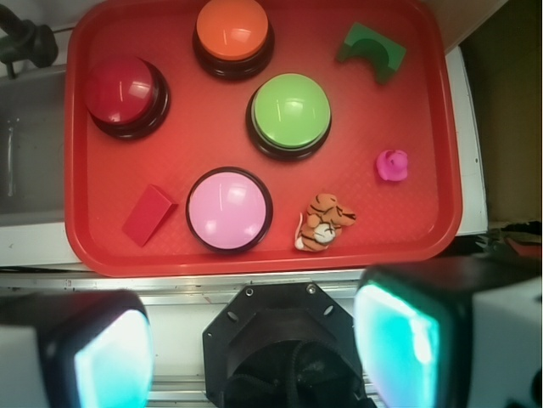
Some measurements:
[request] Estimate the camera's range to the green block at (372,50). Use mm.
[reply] Estimated at 308mm.
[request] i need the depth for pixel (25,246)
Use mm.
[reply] About 324mm from the camera.
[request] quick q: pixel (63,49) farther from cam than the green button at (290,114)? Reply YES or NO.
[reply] YES.
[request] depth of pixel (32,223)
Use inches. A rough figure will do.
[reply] About 13in.
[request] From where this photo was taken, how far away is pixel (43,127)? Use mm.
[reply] The camera is 333mm from pixel (43,127).
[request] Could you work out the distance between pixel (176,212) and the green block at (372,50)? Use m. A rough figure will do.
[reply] The distance is about 0.29m.
